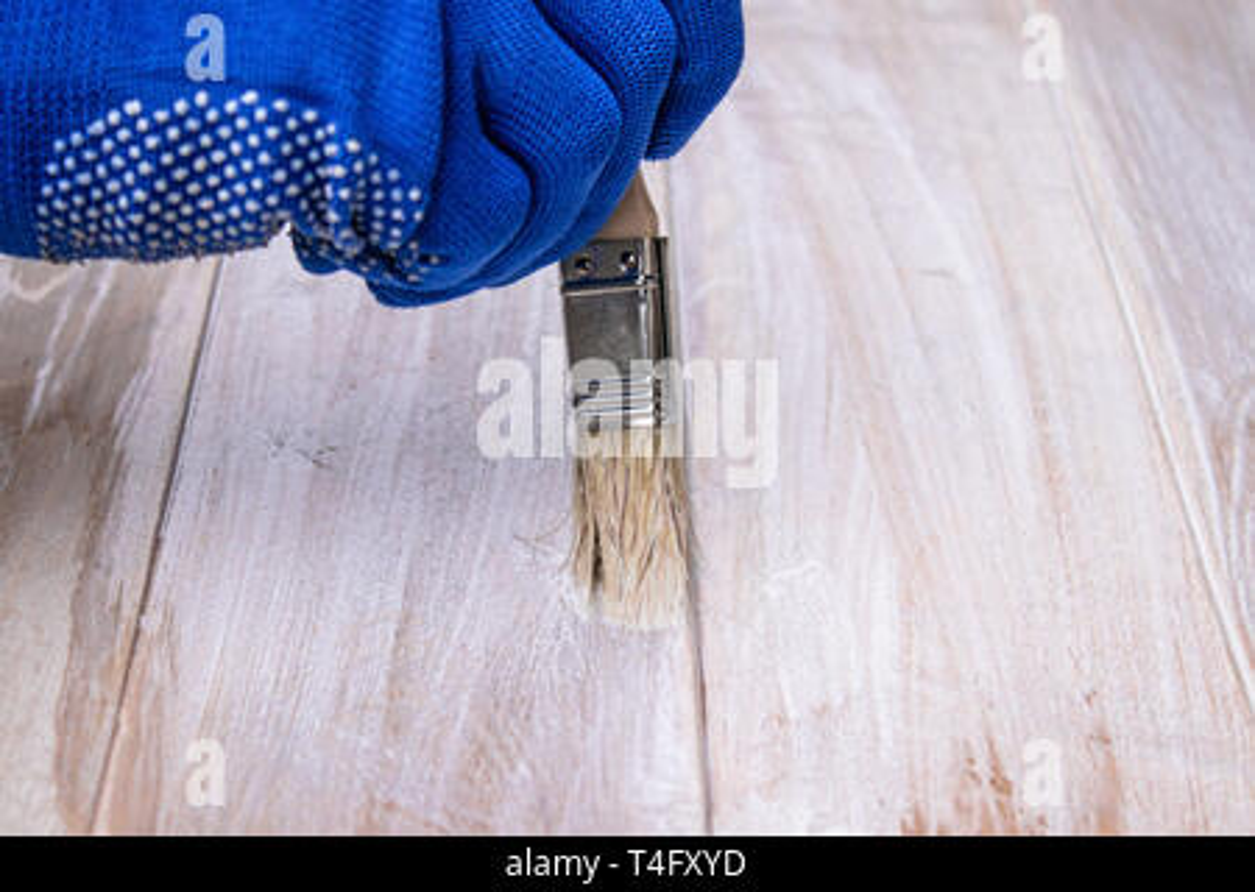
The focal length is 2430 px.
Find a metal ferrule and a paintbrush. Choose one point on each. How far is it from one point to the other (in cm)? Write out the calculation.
Metal ferrule: pixel (620, 335), depth ≈ 52.6 cm
Paintbrush: pixel (628, 425), depth ≈ 53.6 cm
Gap in the image plane ≈ 1.9 cm
Depth gap = 53.6 − 52.6 = 1.0 cm
Total distance = √(gap in the image plane² + depth gap²) = √(1.9² + 1.0²) = 2.1 cm
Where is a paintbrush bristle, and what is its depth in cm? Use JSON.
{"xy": [631, 531], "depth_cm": 52.8}
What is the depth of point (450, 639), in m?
0.510
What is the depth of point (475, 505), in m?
0.542
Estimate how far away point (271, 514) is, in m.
0.539
